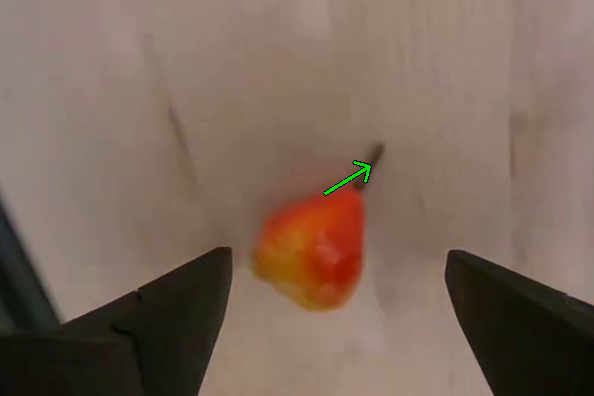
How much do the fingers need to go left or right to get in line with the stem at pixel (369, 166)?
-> 6mm right
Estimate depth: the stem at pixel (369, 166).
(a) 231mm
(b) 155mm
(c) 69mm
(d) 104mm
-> (d)
